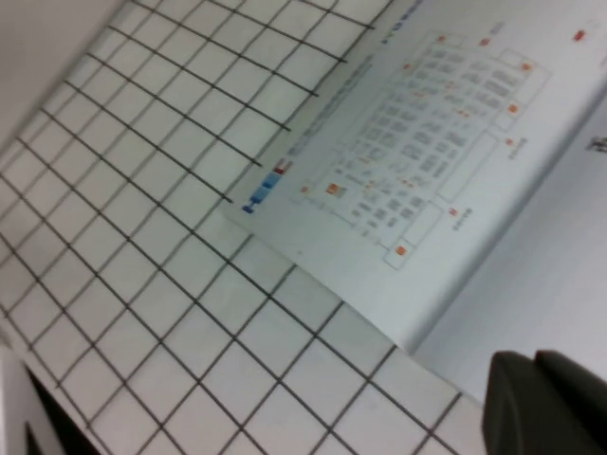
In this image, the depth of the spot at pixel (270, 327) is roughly 42 cm.
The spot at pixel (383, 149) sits 39 cm from the camera.
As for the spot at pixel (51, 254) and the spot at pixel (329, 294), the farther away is the spot at pixel (51, 254).
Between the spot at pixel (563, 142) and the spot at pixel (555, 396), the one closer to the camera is the spot at pixel (555, 396).
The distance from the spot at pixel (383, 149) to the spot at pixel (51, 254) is 32 cm.
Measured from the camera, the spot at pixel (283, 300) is 42 cm away.
